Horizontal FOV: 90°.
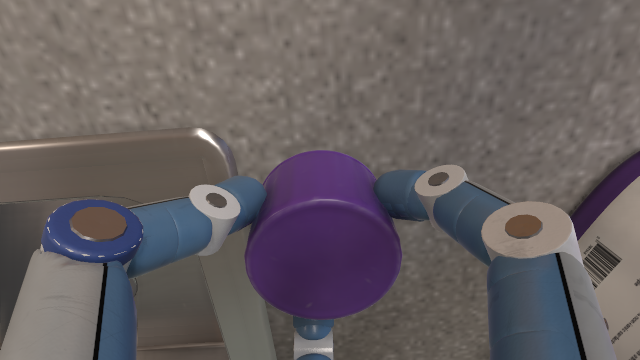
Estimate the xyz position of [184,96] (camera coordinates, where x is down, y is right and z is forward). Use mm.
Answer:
(-45, -72, 173)

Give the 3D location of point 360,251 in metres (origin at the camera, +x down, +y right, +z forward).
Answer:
(0.025, 0.014, 0.113)

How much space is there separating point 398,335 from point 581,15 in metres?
0.23

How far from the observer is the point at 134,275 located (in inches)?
3.05

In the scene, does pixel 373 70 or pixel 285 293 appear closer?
pixel 285 293

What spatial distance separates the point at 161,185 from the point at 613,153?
0.877ft

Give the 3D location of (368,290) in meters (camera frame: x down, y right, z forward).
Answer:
(0.041, 0.018, 0.121)

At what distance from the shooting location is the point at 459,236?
0.09 metres

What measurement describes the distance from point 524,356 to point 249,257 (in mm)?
83

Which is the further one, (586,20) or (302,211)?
(586,20)

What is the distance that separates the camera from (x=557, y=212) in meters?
0.07

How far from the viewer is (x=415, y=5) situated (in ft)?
0.51

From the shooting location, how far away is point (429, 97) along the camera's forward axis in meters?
0.17

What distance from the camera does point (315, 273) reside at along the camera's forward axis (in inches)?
4.59

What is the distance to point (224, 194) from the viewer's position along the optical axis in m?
0.10

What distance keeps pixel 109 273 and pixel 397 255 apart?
0.09 m

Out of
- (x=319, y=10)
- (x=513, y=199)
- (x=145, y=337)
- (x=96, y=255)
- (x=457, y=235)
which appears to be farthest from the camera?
(x=145, y=337)

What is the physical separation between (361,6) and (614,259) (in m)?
0.19

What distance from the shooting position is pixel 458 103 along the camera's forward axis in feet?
0.58

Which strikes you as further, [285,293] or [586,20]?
[586,20]

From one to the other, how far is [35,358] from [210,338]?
526mm

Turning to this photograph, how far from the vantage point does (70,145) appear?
0.18m

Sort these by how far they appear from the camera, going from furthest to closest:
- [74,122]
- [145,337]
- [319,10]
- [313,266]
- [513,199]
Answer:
[145,337] → [513,199] → [74,122] → [319,10] → [313,266]
